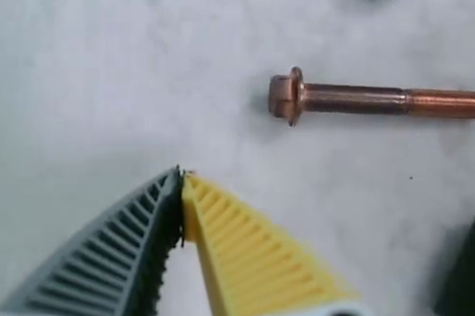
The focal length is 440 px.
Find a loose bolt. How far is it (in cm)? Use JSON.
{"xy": [376, 101], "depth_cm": 14.9}
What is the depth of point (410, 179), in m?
0.15
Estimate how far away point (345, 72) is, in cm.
16.4
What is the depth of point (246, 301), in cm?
7.9
